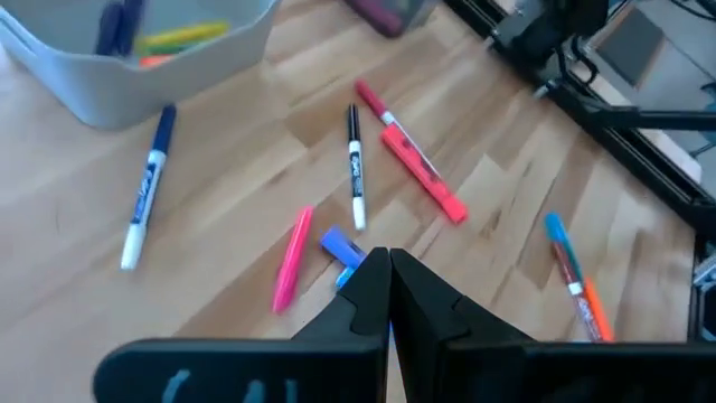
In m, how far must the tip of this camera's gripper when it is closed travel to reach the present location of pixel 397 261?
0.014

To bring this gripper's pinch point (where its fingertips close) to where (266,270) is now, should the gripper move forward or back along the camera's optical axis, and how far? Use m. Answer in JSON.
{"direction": "forward", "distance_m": 0.163}

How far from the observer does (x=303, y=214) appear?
299 millimetres

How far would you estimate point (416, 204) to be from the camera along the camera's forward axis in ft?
1.170

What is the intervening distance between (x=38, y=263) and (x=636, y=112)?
2.181 ft

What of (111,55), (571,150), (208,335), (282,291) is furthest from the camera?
(571,150)

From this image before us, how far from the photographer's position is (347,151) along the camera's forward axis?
35.2 cm

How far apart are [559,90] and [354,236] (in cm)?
41.9

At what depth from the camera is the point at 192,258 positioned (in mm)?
257

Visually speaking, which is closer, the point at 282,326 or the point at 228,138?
the point at 282,326

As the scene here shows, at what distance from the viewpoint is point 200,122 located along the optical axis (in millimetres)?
307

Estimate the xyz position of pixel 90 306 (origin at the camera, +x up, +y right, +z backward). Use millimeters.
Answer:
(-63, -168, -222)

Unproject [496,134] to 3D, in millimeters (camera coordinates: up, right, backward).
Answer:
(88, 170, -454)

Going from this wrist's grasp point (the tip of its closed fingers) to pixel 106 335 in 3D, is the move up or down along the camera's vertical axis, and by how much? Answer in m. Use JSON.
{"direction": "down", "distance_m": 0.061}

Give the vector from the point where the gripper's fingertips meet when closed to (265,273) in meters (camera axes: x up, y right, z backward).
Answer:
(-0.033, -0.081, -0.163)

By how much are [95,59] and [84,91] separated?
0.034 meters

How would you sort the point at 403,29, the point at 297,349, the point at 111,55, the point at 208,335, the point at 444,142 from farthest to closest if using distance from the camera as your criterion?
the point at 403,29 → the point at 444,142 → the point at 111,55 → the point at 208,335 → the point at 297,349

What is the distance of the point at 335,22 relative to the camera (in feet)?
1.422

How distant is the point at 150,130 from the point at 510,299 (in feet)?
1.153

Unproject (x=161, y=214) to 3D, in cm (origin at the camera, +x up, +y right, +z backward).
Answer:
(-0.7, -14.5, -26.2)

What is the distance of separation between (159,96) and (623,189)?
583 mm

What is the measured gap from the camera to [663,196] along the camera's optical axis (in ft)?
1.754

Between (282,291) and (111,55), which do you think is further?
(111,55)

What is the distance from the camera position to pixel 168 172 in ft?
0.910

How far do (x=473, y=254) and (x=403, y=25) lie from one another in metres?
0.296

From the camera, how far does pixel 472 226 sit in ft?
1.217

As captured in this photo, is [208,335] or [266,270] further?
[266,270]
